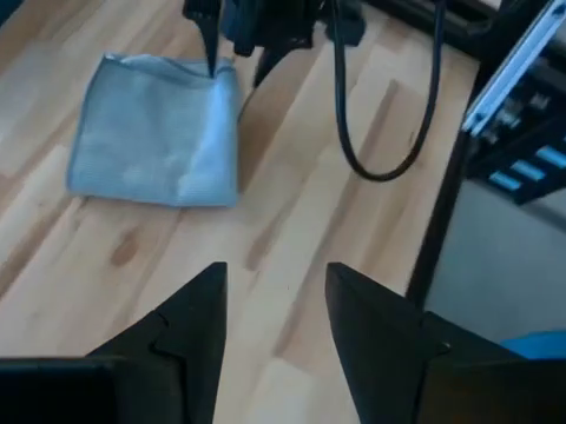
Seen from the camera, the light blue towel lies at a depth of 36.7 cm.
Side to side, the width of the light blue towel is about 15.0 cm.
